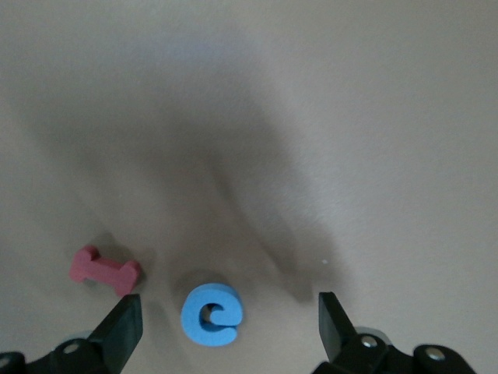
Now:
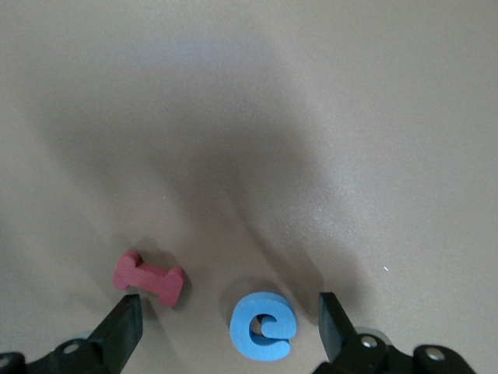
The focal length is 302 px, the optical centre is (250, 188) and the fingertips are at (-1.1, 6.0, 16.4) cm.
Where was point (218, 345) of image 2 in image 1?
[169, 332]
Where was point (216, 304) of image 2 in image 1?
[169, 294]
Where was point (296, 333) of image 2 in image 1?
[242, 320]
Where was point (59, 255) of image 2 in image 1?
[18, 250]
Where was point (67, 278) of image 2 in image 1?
[25, 272]
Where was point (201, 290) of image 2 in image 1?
[155, 281]
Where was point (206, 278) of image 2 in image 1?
[160, 270]
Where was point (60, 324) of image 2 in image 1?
[18, 316]
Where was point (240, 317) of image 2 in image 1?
[191, 306]
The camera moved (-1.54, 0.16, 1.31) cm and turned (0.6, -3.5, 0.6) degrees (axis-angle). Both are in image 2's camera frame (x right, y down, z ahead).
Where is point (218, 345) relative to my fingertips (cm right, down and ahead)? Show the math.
Same point in image 1: (169, 332)
Lens distortion: small
Corrected for the turn = (169, 332) rotated by (-0.6, 3.5, -0.6) degrees = (190, 335)
Parallax in x = 190 - 218 = -28 px
Pixels from centre = 190 - 250 = -60 px
Depth = (focal length * move right - pixels from centre * move ahead) / parallax = (302 * (-1.54) - (-60) * 1.31) / (-28) = (-465.08 - (-78.6)) / (-28) = -386.48 / (-28) = 13.8 cm
Right of the camera = (x - centre x) * depth / focal length = (218 - 250) * 13.8 / 302 = -1.5 cm
Down from the camera = (y - centre y) * depth / focal length = (345 - 188) * 13.8 / 302 = 7.2 cm
From the fingertips = (right, down, depth) - fingertips = (-1.5, 7.2, 13.8) - (-1.1, 6.0, 16.4) = (-0.4, 1.2, -2.6) cm
Is that point where the fingertips would close? maybe
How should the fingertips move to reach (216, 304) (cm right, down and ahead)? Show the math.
Same point in image 1: (169, 294)
Lens distortion: small
Corrected for the turn = (169, 294) rotated by (-0.6, 3.5, -0.6) degrees = (189, 297)
Parallax in x = 189 - 216 = -27 px
Pixels from centre = 189 - 250 = -61 px
Depth = (focal length * move right - pixels from centre * move ahead) / parallax = (302 * (-1.54) - (-61) * 1.31) / (-27) = (-465.08 - (-79.91)) / (-27) = -385.17 / (-27) = 14.3 cm
Right of the camera = (x - centre x) * depth / focal length = (216 - 250) * 14.3 / 302 = -1.6 cm
Down from the camera = (y - centre y) * depth / focal length = (304 - 188) * 14.3 / 302 = 5.5 cm
From the fingertips = (right, down, depth) - fingertips = (-1.6, 5.5, 14.3) - (-1.1, 6.0, 16.4) = (-0.5, -0.5, -2.1) cm
Is that point where the fingertips would close? yes
